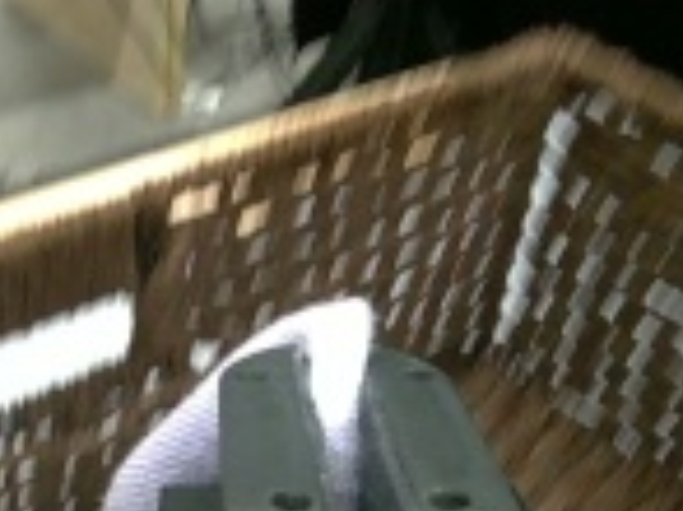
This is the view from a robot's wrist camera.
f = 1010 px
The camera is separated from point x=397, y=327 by 33 cm.
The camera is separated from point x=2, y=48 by 191 cm.
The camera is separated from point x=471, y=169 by 32 cm.
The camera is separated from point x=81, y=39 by 190 cm.
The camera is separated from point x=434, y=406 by 10 cm.
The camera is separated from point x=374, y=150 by 29 cm.
